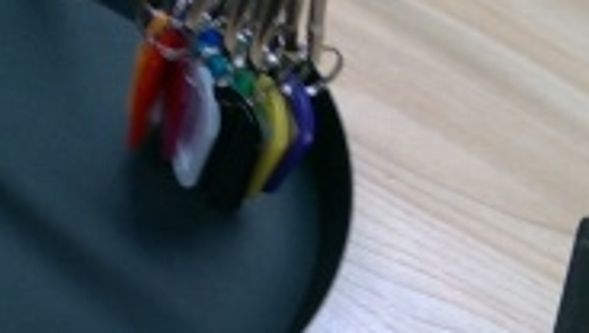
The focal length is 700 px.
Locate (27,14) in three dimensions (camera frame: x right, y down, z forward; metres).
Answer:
(-0.096, -0.055, 0.242)

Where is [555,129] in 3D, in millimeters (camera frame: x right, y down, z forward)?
(95, -13, 286)

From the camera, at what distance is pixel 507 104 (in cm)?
28.6

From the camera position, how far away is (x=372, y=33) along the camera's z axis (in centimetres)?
28.5

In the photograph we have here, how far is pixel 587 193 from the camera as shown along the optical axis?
27.7cm

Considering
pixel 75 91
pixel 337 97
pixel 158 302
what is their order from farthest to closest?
pixel 337 97 → pixel 75 91 → pixel 158 302

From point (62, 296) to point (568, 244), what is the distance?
0.575 feet

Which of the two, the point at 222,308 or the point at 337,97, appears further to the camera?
the point at 337,97

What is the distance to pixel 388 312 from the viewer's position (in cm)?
23.3

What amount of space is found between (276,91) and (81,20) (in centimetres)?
10.7

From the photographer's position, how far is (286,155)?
0.632 feet

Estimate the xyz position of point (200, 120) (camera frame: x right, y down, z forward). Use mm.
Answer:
(-26, -12, 188)

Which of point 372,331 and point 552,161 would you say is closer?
point 372,331

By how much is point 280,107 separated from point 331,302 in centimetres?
7.8

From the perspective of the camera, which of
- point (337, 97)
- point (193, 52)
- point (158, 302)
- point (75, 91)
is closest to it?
point (193, 52)

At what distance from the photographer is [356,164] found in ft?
0.839

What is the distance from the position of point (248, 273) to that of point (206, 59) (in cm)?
7.7

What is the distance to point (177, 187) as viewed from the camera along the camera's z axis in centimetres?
22.8

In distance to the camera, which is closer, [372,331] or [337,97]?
[372,331]

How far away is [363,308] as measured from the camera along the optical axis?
0.759 feet

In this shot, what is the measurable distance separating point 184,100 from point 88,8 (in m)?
0.085

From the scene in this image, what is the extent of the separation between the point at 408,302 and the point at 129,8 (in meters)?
0.141

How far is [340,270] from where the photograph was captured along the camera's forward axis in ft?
0.772
